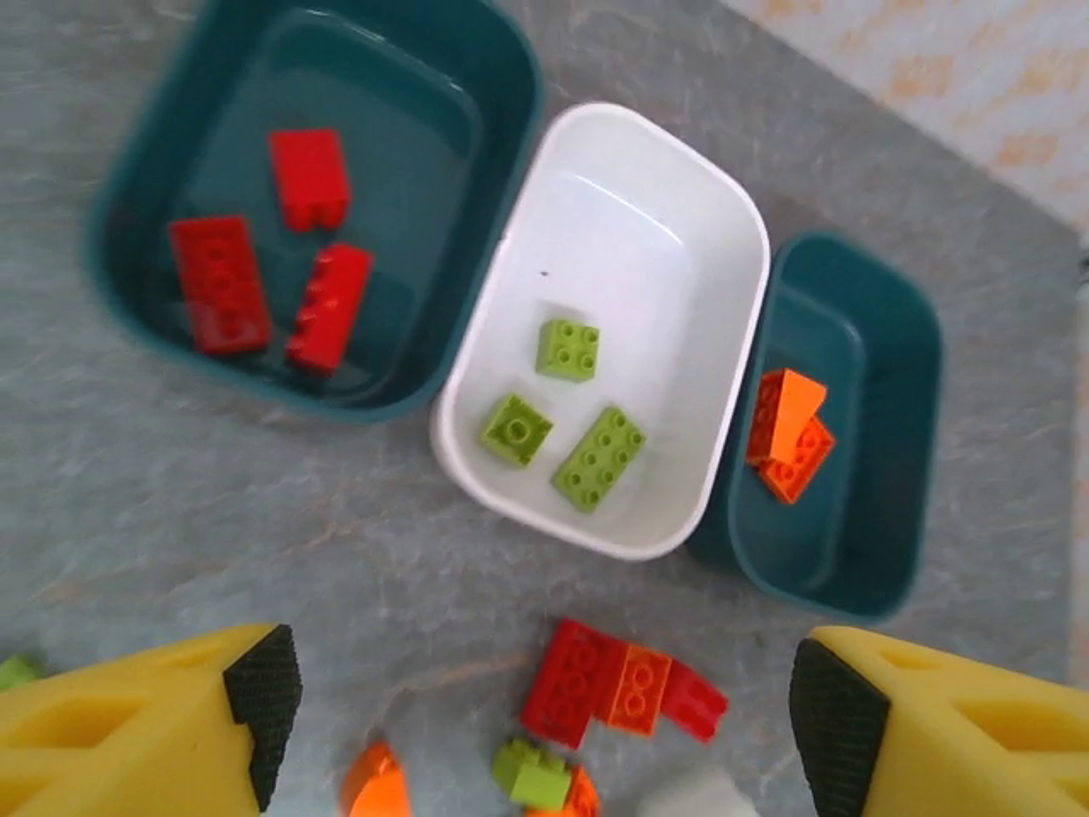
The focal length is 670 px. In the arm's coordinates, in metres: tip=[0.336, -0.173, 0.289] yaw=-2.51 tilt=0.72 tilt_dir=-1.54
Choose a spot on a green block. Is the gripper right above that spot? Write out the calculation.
Green block: pixel (615, 441)
Spot straight below the gripper: (312, 540)
Gap right in the image ≈ 0.178 m
Gap up in the image ≈ 0.055 m
Image right, in the arm's axes = (cos(yaw), sin(yaw)) = (cos(-2.51), sin(-2.51)) = (-0.807, -0.590)
Image up, in the arm's axes = (-sin(yaw), cos(yaw)) = (0.590, -0.807)
Move = gap right × image right + gap up × image up = 0.178 × (-0.807, -0.590) + 0.055 × (0.590, -0.807) = (-0.111, -0.149) m
Goal = tip + move = (0.336, -0.173) + (-0.111, -0.149) = (0.225, -0.322) m
Length of the move = √((-0.111)² + (-0.149)²) = 0.186 m
Lined up (within 0.02 m)? 0.186 ≥ 0.02, so no
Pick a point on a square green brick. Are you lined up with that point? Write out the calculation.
Square green brick: pixel (516, 429)
Spot straight below the gripper: (312, 540)
Gap right in the image ≈ 0.109 m
Gap up in the image ≈ 0.060 m
Image right, in the arm's axes = (cos(yaw), sin(yaw)) = (cos(-2.51), sin(-2.51)) = (-0.807, -0.590)
Image up, in the arm's axes = (-sin(yaw), cos(yaw)) = (0.590, -0.807)
Move = gap right × image right + gap up × image up = 0.109 × (-0.807, -0.590) + 0.060 × (0.590, -0.807) = (-0.053, -0.113) m
Goal = tip + move = (0.336, -0.173) + (-0.053, -0.113) = (0.283, -0.286) m
Length of the move = √((-0.053)² + (-0.113)²) = 0.125 m
Lined up (within 0.02 m)? 0.125 ≥ 0.02, so no
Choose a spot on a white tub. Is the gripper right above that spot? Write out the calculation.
White tub: pixel (633, 239)
Spot straight below the gripper: (312, 540)
Gap right in the image ≈ 0.203 m
Gap up in the image ≈ 0.193 m
Image right, in the arm's axes = (cos(yaw), sin(yaw)) = (cos(-2.51), sin(-2.51)) = (-0.807, -0.590)
Image up, in the arm's axes = (-sin(yaw), cos(yaw)) = (0.590, -0.807)
Move = gap right × image right + gap up × image up = 0.203 × (-0.807, -0.590) + 0.193 × (0.590, -0.807) = (-0.050, -0.276) m
Goal = tip + move = (0.336, -0.173) + (-0.050, -0.276) = (0.286, -0.449) m
Length of the move = √((-0.050)² + (-0.276)²) = 0.280 m
Lined up (within 0.02 m)? 0.280 ≥ 0.02, so no
